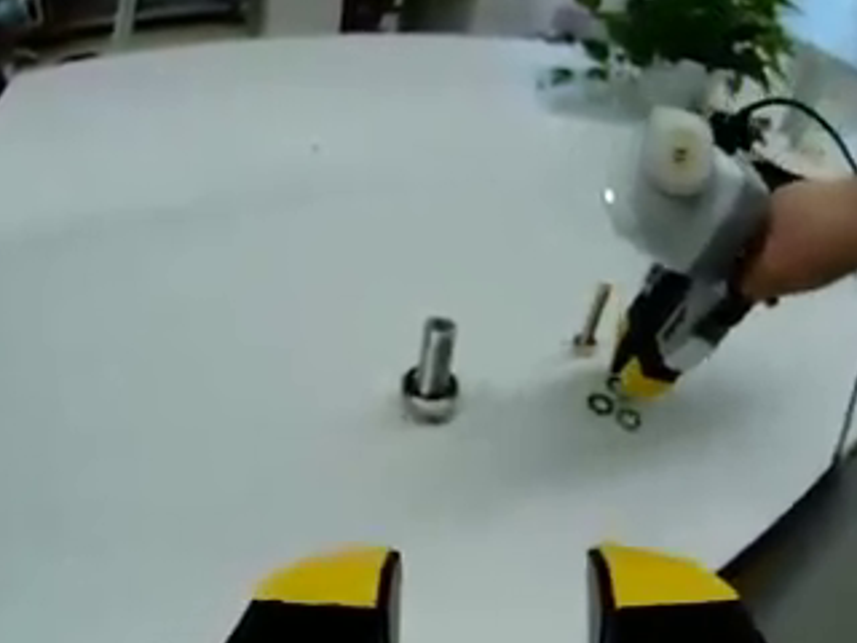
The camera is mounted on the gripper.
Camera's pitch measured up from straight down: 50°
